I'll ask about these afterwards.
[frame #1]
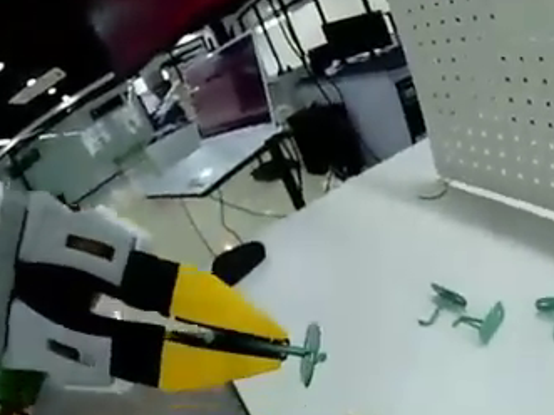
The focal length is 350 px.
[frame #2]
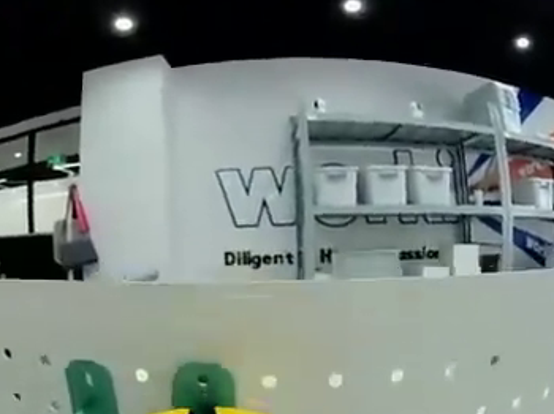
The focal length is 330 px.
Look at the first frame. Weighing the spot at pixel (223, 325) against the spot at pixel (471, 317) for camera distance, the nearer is the spot at pixel (223, 325).
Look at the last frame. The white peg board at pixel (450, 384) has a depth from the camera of 116 millimeters.
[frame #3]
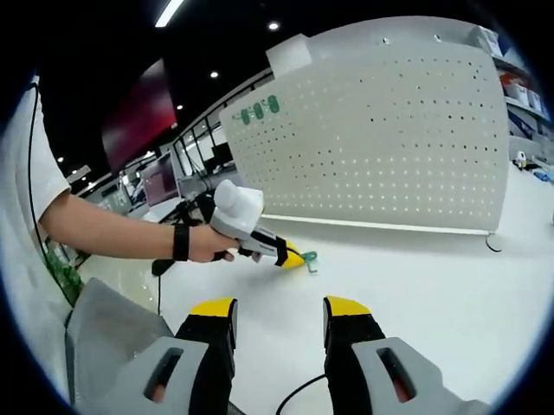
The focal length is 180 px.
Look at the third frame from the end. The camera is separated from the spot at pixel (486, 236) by 382 millimeters.
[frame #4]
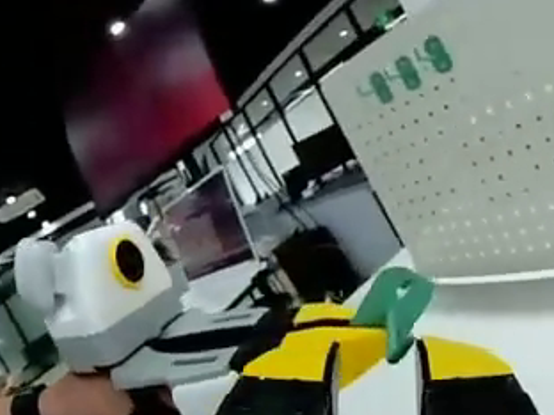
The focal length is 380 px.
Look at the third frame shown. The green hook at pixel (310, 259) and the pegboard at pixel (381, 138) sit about 267 millimeters from each other.
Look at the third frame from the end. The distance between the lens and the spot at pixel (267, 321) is 116 millimeters.
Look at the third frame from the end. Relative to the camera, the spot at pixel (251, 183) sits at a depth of 2571 millimeters.
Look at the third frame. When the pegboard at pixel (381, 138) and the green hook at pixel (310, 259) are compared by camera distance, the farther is the green hook.
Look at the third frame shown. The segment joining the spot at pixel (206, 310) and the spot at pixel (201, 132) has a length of 5902 millimeters.
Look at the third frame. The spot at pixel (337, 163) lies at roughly 362 millimeters from the camera.
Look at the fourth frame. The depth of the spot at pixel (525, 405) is 63 millimeters.
